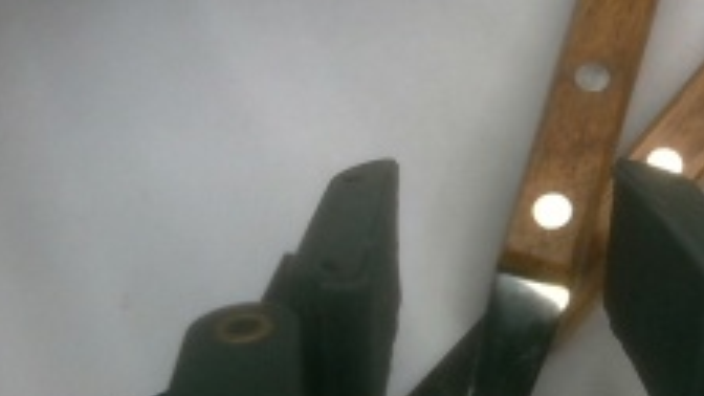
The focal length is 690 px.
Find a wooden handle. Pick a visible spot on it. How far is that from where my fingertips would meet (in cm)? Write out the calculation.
Where the fingertips would meet: at (496, 206), depth ~ 11.2 cm
Wooden handle: at (561, 193), depth ~ 11.1 cm
Forward = object depth - fingertip depth = 11.1 - 11.2 = -0.1 cm
Right of the fingertips ~ 1.0 cm
Down from the fingertips ~ -0.2 cm
Total distance = sqrt(forward**2 + right**2 + down**2) = sqrt((-0.1)**2 + 1.0**2 + (-0.2)**2) = 1.0 cm
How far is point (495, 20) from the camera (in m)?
0.15
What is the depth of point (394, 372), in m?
0.12
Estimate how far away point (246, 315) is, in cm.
6.9
